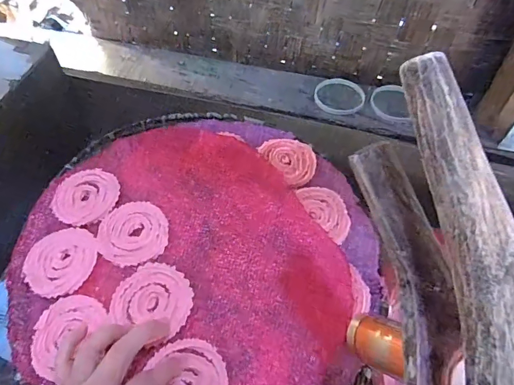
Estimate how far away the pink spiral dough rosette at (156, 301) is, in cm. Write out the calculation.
Edge pixels: (115, 289), (190, 312)
Real size ≈ 7.9 cm
Size in pixels = √((190 - 115)² + (312 - 289)²) = 78 px
Focal length ≈ 400 px
Distance from the camera = focal length · real size / size in pixels = 400 · 7.9 / 78 = 40.5 cm
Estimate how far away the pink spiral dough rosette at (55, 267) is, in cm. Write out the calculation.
Edge pixels: (23, 262), (96, 262)
Real size ≈ 8.0 cm
Size in pixels = 96 - 23 = 73 px
Distance from the camera = focal length · real size / size in pixels = 400 · 8.0 / 73 = 43.8 cm
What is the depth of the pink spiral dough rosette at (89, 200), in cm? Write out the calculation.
Edge pixels: (52, 197), (119, 197)
Real size ≈ 8.3 cm
Size in pixels = 119 - 52 = 67 px
Distance from the camera = focal length · real size / size in pixels = 400 · 8.3 / 67 = 49.6 cm
